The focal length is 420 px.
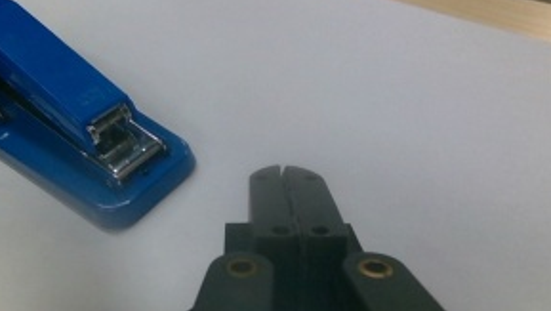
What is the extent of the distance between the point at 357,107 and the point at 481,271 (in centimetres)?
9.5

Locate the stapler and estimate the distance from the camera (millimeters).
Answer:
(52, 90), 150 millimeters

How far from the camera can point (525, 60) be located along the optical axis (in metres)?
0.238

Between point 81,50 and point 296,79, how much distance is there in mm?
133

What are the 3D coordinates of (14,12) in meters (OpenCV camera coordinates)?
(-0.108, -0.059, 0.165)

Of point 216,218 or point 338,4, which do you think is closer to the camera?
point 216,218

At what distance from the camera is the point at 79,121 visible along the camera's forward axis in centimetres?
14.7

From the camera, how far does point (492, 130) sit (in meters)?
0.197

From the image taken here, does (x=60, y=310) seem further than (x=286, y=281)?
Yes

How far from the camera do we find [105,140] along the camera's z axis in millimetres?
156

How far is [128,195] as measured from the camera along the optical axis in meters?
0.153

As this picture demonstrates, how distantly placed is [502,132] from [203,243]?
14.4cm

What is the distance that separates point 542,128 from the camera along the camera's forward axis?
0.649ft

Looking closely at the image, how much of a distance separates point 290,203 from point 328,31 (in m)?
0.197

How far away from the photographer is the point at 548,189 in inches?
6.77

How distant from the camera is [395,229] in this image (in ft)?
0.518

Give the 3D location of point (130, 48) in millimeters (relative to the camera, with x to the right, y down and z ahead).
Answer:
(-88, -65, 248)

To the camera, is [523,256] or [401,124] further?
[401,124]
